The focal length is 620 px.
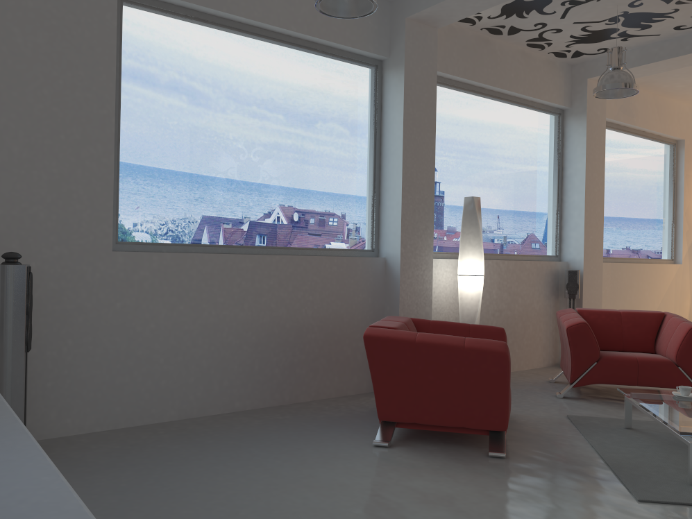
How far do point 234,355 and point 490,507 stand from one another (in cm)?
234

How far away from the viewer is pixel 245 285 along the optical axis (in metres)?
4.72

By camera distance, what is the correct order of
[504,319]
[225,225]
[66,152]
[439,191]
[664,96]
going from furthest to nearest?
[664,96]
[504,319]
[439,191]
[225,225]
[66,152]

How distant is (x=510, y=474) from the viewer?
3.43 meters

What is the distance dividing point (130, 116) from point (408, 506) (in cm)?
314

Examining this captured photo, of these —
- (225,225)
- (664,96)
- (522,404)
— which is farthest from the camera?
(664,96)

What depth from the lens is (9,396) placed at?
3.36 meters

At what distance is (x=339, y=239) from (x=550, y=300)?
2.95 meters

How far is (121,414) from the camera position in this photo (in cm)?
417

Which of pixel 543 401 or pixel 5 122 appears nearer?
pixel 5 122

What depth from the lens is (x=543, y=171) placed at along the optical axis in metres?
7.13

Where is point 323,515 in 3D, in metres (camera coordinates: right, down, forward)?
(-0.10, 1.18, 2.83)

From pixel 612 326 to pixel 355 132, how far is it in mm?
3059

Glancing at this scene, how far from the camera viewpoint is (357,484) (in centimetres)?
323

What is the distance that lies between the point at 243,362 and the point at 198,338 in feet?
1.38

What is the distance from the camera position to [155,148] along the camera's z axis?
4.42 m

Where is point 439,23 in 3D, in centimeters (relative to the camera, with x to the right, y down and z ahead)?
(84, -211, 549)

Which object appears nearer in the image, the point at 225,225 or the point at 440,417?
the point at 440,417

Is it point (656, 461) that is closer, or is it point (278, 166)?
point (656, 461)

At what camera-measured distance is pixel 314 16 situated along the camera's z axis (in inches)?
199

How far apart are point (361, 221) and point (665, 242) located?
5530 mm

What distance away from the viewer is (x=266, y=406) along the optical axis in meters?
4.85

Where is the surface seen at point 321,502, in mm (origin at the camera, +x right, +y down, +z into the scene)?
(-121, 1179, 2991)
